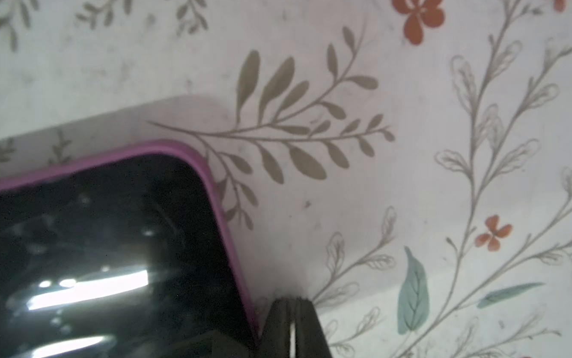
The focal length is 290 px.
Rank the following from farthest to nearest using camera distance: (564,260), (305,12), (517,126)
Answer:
(564,260)
(517,126)
(305,12)

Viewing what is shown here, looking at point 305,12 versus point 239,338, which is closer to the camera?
point 305,12

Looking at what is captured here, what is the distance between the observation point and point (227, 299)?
0.298 feet

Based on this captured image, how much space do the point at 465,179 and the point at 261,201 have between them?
68 mm

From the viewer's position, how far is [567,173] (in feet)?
0.331

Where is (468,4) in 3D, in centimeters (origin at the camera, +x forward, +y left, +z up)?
(7.6, -5.2, 4.6)

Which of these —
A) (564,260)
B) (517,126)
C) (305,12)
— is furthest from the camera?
(564,260)

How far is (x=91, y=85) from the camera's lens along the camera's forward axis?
0.070 m

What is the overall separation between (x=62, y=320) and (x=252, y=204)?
59 millimetres

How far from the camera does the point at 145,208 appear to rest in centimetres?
7.8

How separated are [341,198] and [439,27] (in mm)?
54

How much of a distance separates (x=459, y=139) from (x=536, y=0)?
1.70 inches

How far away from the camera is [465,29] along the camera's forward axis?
0.078 meters

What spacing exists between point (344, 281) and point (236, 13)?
3.33 inches

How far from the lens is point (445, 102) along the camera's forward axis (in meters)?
0.085

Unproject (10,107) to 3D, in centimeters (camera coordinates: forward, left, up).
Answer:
(6.9, 6.6, 1.6)

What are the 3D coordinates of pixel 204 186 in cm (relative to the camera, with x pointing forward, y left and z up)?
(7.8, 2.2, -0.2)

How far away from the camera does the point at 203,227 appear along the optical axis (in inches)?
3.22

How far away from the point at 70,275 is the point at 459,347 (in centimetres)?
14.0

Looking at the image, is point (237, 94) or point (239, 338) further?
point (239, 338)

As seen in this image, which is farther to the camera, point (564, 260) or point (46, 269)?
point (564, 260)

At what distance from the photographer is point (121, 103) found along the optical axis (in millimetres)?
72

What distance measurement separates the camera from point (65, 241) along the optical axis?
77 mm
